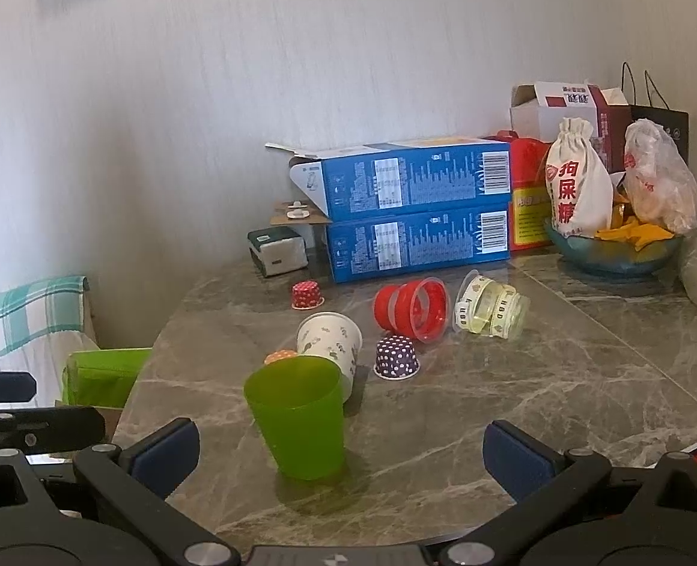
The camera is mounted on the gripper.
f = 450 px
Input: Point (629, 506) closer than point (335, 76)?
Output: Yes.
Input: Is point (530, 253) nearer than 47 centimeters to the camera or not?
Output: No.
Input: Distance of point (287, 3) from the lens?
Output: About 81.7 centimeters.
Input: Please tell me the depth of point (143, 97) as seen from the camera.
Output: About 83.5 centimeters.
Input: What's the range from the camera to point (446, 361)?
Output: About 47.8 centimeters.
